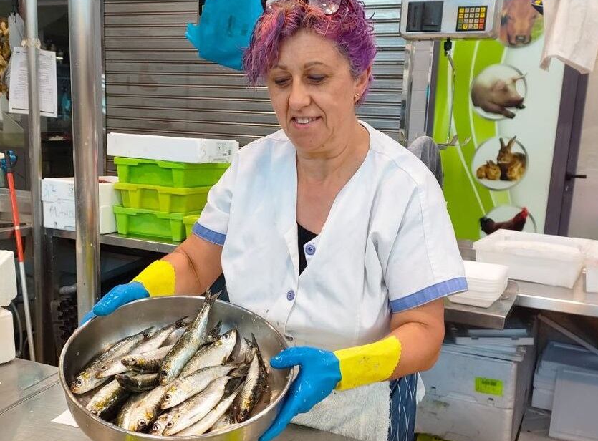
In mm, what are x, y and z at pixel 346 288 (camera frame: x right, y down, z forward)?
(126, 178, 1429)

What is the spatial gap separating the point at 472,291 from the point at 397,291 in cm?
88

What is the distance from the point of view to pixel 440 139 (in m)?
4.43

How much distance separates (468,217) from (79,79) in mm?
3491

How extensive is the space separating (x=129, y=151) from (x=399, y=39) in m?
2.39

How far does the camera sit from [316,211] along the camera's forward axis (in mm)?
1530

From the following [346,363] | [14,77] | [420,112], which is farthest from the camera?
[420,112]

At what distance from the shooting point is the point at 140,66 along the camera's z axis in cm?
517

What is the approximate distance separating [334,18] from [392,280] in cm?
67

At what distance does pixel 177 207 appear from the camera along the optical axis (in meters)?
3.06

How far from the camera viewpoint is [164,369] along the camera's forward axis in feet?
3.71

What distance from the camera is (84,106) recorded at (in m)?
1.68

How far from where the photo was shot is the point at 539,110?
13.6 ft

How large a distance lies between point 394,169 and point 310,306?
43 centimetres

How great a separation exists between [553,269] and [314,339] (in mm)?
1422

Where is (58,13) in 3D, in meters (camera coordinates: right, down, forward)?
(-2.37, -2.03, 5.26)

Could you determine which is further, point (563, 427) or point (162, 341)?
point (563, 427)

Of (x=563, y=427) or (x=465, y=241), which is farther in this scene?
(x=465, y=241)

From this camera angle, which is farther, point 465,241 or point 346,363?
point 465,241

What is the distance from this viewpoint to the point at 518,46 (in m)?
4.12

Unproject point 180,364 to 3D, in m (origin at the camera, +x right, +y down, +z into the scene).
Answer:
(-0.26, 0.31, 1.16)

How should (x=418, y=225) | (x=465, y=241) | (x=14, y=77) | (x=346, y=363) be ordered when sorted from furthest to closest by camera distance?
(x=465, y=241)
(x=14, y=77)
(x=418, y=225)
(x=346, y=363)

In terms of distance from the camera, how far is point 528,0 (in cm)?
401
